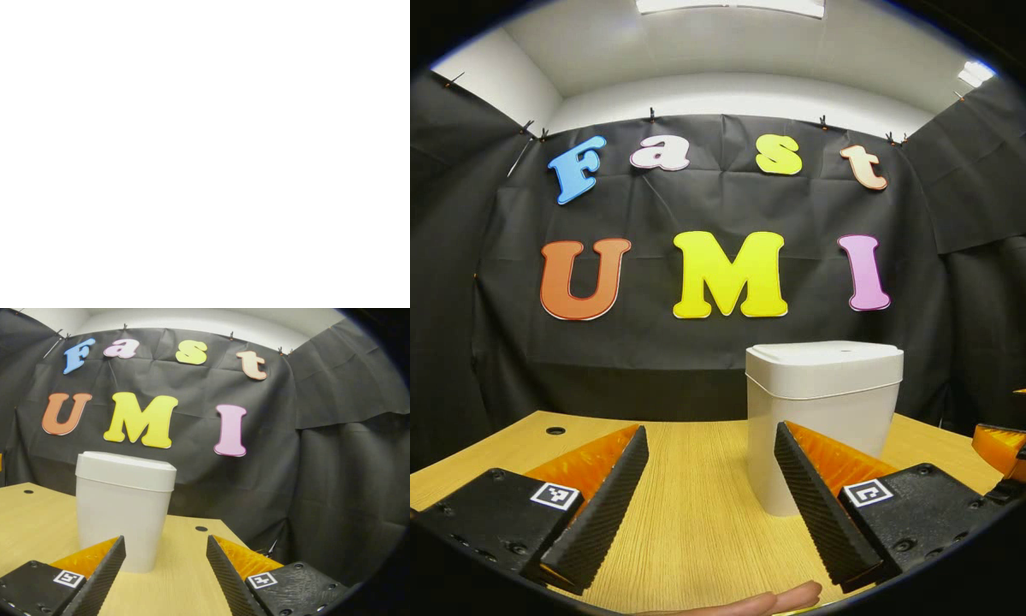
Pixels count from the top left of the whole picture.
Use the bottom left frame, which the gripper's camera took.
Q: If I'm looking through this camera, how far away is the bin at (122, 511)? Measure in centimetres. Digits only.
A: 28
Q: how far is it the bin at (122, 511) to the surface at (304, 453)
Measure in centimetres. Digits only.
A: 91
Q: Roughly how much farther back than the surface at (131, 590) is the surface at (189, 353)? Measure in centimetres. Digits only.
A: 62
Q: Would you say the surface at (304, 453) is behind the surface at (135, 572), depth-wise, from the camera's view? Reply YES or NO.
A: YES.
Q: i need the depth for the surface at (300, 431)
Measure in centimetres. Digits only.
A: 88
